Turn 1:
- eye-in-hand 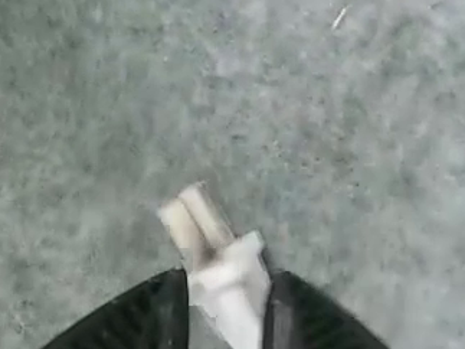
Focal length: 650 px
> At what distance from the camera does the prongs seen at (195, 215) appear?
Roughly 0.147 metres.
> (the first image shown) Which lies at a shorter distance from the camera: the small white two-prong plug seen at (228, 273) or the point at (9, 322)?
The small white two-prong plug seen at (228, 273).
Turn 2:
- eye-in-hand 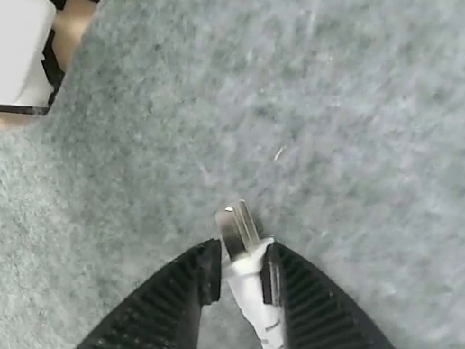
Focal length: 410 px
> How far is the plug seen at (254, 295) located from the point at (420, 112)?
Roughly 0.071 metres.
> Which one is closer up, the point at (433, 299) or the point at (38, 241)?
The point at (433, 299).
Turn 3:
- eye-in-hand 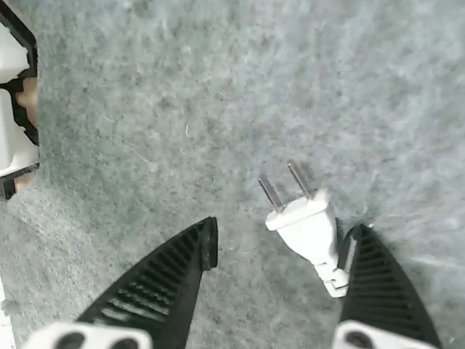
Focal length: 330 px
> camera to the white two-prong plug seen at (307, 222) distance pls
Roughly 0.125 metres.
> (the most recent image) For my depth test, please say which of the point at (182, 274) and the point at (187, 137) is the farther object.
The point at (187, 137).
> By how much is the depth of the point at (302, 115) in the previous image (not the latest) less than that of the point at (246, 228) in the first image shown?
0.021 metres.
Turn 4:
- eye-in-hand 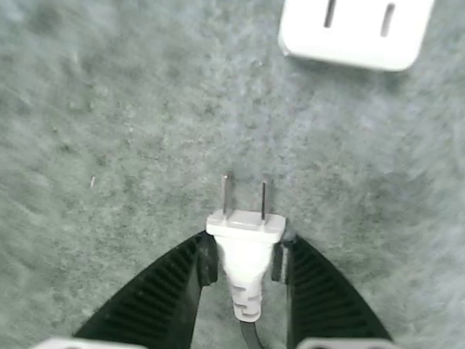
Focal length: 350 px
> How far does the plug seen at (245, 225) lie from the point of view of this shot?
Roughly 0.109 metres.
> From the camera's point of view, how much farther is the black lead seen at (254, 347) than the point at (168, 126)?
Roughly 0.031 metres.
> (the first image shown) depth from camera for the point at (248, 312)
Roughly 0.135 metres.
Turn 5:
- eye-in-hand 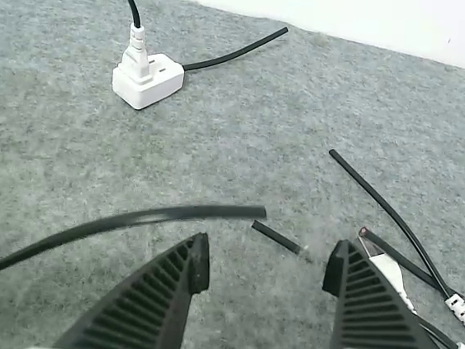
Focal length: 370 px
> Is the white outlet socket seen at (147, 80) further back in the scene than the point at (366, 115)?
Nope.
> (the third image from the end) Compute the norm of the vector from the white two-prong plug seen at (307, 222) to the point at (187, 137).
Roughly 0.061 metres.
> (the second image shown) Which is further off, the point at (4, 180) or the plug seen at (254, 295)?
The point at (4, 180).
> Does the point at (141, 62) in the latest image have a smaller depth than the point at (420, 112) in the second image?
Nope.
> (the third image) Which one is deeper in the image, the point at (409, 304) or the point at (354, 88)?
The point at (354, 88).
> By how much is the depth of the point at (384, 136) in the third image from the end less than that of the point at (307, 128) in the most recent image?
0.173 metres.
